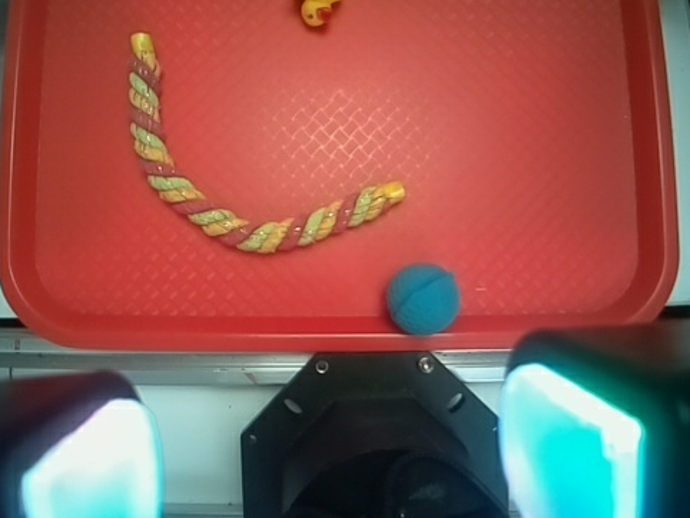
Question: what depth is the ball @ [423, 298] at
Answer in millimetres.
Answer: 248 mm

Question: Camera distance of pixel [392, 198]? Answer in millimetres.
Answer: 280 mm

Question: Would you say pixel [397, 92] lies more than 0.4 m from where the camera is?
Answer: no

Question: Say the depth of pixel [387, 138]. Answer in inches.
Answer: 11.3 in

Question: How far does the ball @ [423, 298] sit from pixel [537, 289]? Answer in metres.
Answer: 0.088 m

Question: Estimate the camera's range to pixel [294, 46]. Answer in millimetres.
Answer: 283 mm

